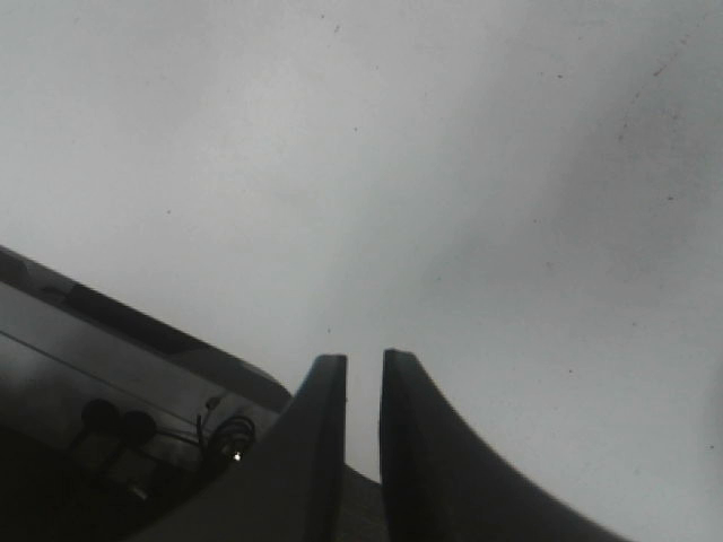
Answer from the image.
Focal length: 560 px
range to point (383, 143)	0.183 metres
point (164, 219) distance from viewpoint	0.203 metres
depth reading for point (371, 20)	0.174 metres
